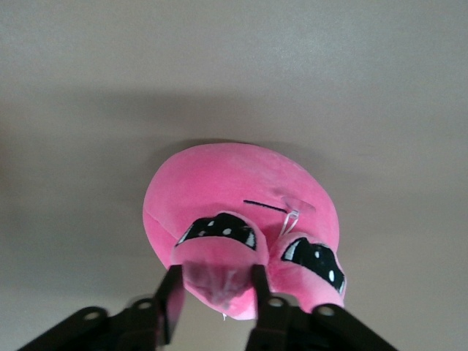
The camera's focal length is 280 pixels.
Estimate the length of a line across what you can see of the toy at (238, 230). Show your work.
True size ~ 16.1 cm
Edges: (149, 241), (337, 218)
Size in pixels = sqrt((337 - 149)**2 + (241 - 218)**2) = 189 px
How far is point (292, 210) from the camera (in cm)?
20.0
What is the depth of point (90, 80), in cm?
29.7
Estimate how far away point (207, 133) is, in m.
0.313
